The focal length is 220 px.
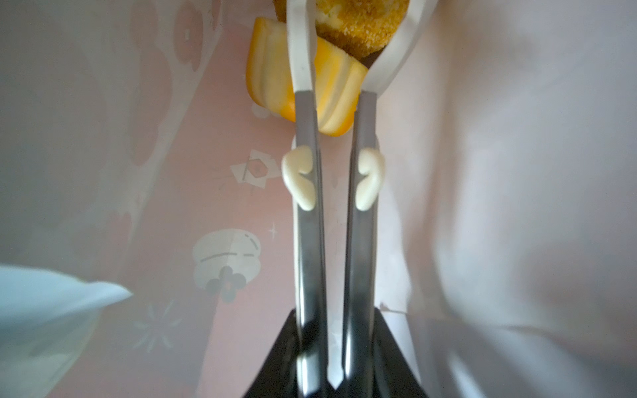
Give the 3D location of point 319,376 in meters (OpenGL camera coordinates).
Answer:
(-0.004, -0.053, -0.069)

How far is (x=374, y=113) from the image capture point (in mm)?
82

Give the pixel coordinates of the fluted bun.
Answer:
(334, 90)

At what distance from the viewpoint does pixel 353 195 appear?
78 millimetres

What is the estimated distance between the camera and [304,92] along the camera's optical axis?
0.288ft

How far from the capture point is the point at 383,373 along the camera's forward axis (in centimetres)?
6.3

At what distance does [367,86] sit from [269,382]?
0.309 feet

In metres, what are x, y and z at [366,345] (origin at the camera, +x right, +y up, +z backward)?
(0.011, -0.048, -0.075)

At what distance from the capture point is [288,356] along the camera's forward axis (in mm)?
68

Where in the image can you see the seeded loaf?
(358, 24)

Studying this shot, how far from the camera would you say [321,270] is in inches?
3.05

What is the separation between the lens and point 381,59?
3.31 inches

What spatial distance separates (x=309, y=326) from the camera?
75 millimetres
